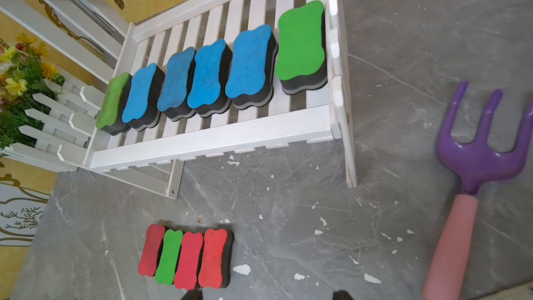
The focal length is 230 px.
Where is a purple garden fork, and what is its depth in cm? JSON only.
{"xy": [477, 163], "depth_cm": 23.2}
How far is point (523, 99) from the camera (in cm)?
24.1
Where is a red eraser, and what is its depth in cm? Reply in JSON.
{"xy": [193, 239], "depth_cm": 32.5}
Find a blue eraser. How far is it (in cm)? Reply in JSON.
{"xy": [207, 98], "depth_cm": 21.0}
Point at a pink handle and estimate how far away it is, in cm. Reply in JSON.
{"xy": [443, 283], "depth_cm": 20.3}
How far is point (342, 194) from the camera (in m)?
0.283
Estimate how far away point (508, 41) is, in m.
0.264
